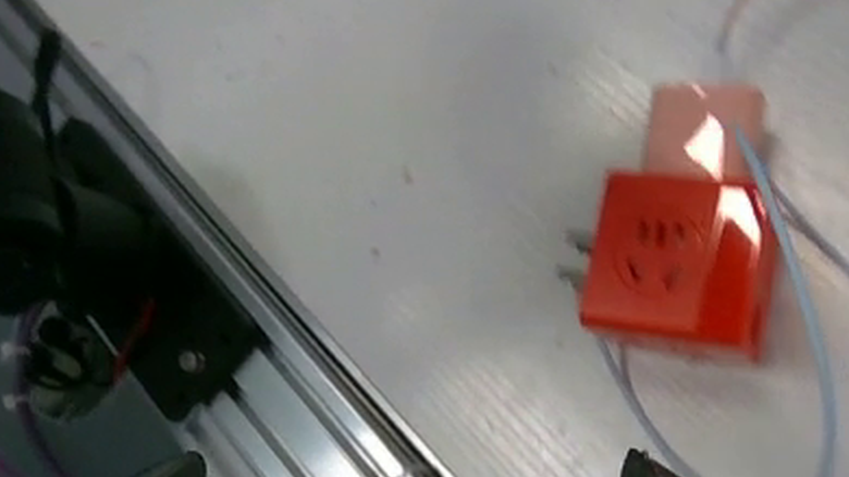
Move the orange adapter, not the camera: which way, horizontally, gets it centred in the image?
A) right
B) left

B

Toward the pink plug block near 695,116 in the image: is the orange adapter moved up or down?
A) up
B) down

A

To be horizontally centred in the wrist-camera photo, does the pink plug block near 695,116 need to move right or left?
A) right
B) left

B

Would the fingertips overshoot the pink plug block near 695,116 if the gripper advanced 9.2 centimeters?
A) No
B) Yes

A

